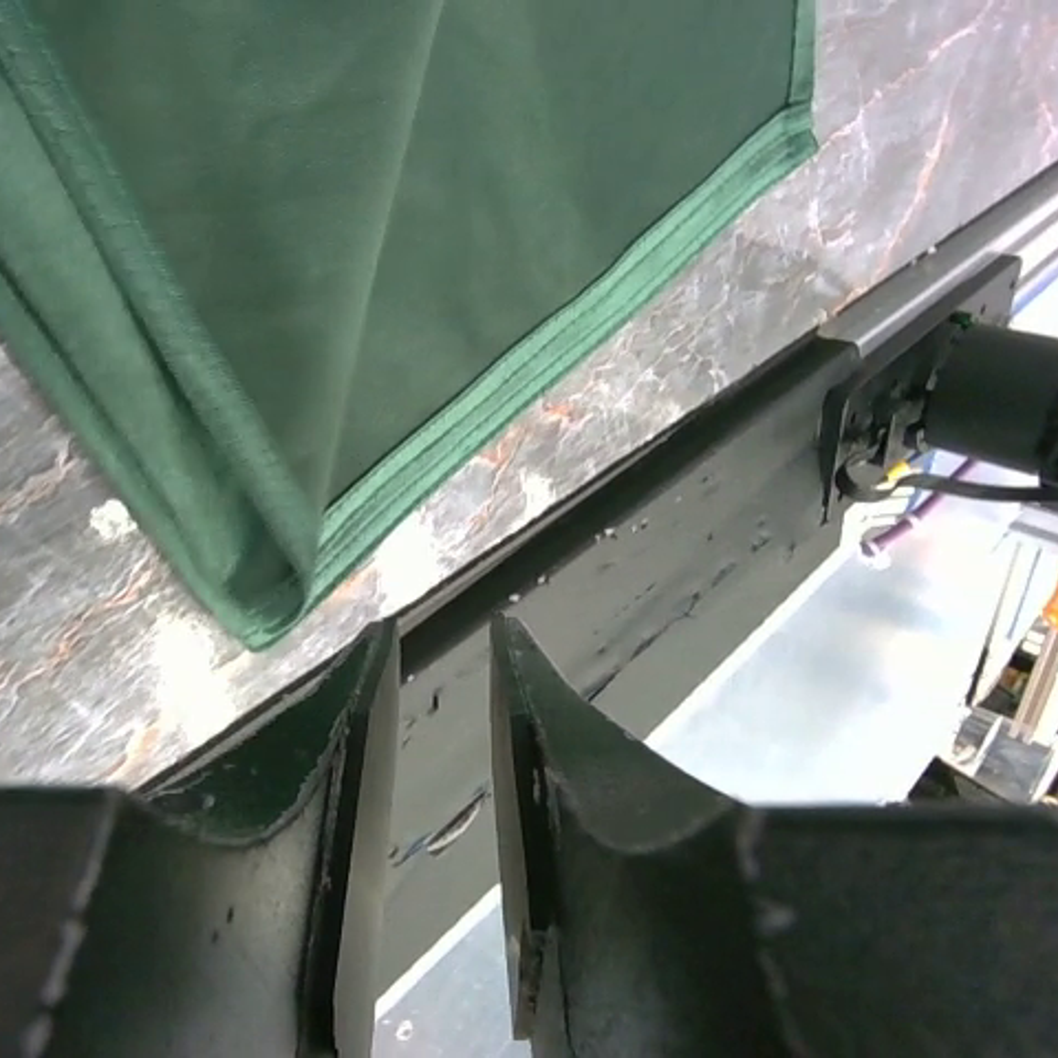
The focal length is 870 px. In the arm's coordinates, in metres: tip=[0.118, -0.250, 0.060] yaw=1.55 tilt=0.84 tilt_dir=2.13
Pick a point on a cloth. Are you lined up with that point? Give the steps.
Cloth: pixel (289, 243)
Spot straight below the gripper: (266, 535)
Gap right in the image ≈ 0.011 m
Gap up in the image ≈ 0.059 m
Image right, in the arm's axes = (cos(yaw), sin(yaw)) = (cos(1.55), sin(1.55)) = (0.021, 1.000)
Image up, in the arm's axes = (-sin(yaw), cos(yaw)) = (-1.000, 0.021)
Move = gap right · image right + gap up · image up = 0.011 · (0.021, 1.000) + 0.059 · (-1.000, 0.021) = (-0.059, 0.012) m
New position = tip + move = (0.118, -0.250) + (-0.059, 0.012) = (0.059, -0.238) m
Length of the move = √((-0.059)² + 0.012²) = 0.060 m
Lined up (within 0.02 m)? 0.060 ≥ 0.02, so no
